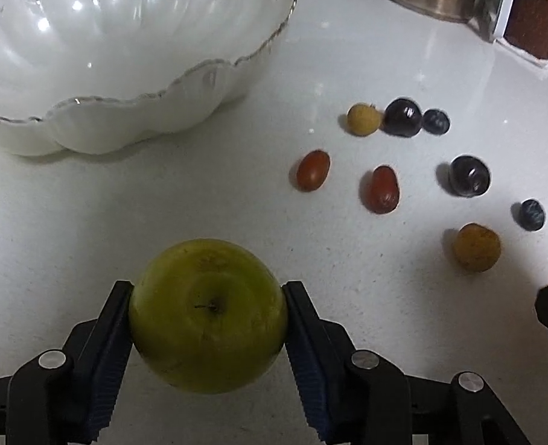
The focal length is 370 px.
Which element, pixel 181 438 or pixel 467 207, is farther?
pixel 467 207

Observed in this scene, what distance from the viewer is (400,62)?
0.327 meters

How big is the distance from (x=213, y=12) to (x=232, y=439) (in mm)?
334

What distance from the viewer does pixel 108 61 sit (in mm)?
287

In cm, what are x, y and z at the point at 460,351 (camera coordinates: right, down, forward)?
(9.5, 6.5, 16.1)

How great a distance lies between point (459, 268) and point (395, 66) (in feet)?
0.714

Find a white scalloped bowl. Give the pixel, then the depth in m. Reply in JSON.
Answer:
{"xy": [67, 67], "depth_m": 0.279}

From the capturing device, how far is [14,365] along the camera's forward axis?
0.135m

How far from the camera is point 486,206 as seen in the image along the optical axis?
0.220 m

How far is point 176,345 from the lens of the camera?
87 millimetres

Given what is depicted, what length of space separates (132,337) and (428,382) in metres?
0.079

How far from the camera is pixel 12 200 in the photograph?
0.194m

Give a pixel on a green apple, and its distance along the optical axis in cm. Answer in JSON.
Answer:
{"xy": [207, 316], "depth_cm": 9.1}

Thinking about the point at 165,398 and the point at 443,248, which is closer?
the point at 165,398

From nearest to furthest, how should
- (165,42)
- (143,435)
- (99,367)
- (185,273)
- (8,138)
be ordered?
(99,367) → (185,273) → (143,435) → (8,138) → (165,42)

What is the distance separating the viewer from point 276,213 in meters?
0.204

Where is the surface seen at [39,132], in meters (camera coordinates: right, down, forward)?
(-0.120, -0.046, 0.160)

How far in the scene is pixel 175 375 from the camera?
0.090 metres

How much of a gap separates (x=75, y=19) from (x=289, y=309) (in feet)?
1.184
